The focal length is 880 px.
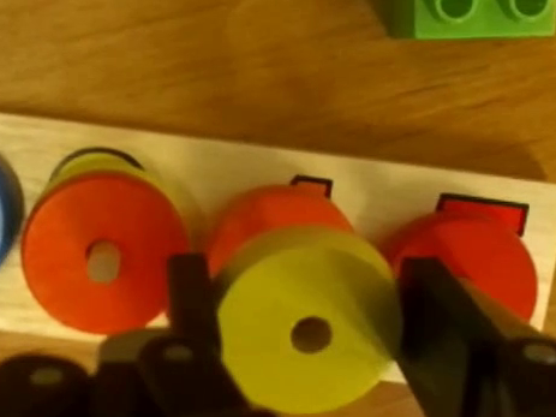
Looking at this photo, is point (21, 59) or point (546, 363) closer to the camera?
point (546, 363)

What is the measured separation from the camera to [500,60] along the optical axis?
0.745ft

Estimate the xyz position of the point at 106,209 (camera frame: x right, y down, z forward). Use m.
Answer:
(-0.039, 0.000, 0.197)

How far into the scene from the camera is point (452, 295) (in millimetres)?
153

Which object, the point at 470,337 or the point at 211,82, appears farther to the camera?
the point at 211,82

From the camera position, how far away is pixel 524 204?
0.747ft

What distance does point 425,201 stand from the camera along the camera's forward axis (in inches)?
8.84

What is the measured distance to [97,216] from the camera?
0.647 feet

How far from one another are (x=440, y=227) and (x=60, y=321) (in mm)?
92

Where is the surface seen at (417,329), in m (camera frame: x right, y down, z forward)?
(0.024, 0.022, 0.163)

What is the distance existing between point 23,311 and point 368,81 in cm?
10.4

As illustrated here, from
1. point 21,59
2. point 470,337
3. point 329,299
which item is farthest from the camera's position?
point 21,59

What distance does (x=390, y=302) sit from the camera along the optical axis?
166mm

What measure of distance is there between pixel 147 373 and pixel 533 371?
0.053 metres

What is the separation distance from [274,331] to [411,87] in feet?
0.287

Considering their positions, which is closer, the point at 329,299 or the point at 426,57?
the point at 329,299

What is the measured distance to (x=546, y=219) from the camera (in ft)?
0.752

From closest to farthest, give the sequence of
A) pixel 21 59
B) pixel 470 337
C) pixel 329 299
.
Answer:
pixel 470 337 → pixel 329 299 → pixel 21 59

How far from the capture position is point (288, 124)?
222 mm

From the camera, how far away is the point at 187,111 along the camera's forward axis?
8.61 inches

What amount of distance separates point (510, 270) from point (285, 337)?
0.242ft

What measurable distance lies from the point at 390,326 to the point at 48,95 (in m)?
0.103

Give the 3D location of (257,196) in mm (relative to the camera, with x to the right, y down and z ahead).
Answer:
(-5, -3, 212)
